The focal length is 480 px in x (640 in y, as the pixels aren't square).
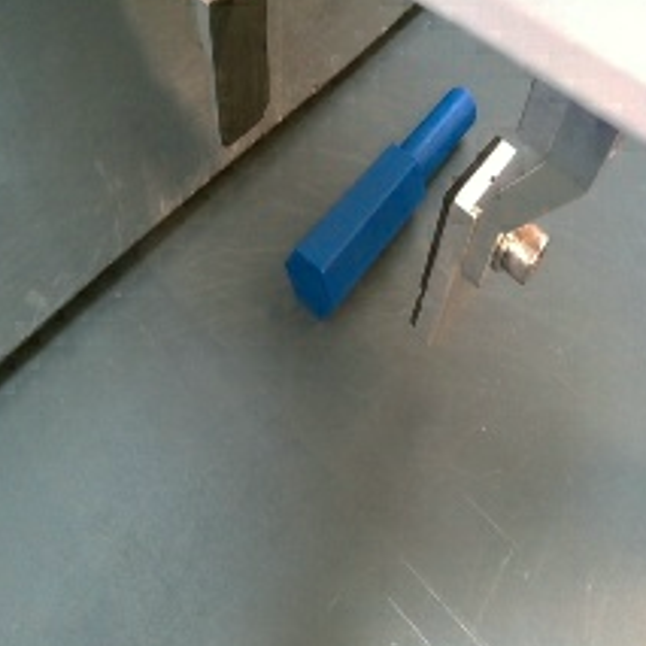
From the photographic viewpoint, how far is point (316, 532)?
0.135 meters

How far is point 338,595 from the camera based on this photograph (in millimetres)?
127

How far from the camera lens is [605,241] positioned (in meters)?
0.186

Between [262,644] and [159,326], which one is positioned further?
[159,326]

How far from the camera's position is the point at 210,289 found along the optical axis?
0.564 feet

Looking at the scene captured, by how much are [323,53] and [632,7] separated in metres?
0.171

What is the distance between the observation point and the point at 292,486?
140 millimetres

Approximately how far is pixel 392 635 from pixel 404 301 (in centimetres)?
8.2

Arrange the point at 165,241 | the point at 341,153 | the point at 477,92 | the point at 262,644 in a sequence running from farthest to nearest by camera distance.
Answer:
1. the point at 477,92
2. the point at 341,153
3. the point at 165,241
4. the point at 262,644

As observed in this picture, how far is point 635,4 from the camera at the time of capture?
6.2 centimetres

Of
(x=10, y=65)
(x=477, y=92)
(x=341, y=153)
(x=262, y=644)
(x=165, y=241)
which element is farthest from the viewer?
(x=477, y=92)

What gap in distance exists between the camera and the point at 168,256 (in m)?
0.179

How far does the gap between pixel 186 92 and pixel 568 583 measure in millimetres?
175

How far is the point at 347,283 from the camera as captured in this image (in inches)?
6.28

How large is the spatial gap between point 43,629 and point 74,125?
4.61 inches

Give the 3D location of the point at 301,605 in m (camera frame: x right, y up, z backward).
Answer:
(-0.006, -0.056, -0.126)

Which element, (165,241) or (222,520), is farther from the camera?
(165,241)

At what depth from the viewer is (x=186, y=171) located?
0.590 feet

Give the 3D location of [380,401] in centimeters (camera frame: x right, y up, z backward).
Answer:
(1.8, -1.9, -15.3)

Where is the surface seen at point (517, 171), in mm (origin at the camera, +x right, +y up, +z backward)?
(41, 24, -101)

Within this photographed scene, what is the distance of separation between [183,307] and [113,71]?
68 mm

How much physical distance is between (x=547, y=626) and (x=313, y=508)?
0.209 feet

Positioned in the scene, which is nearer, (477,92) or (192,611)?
(192,611)
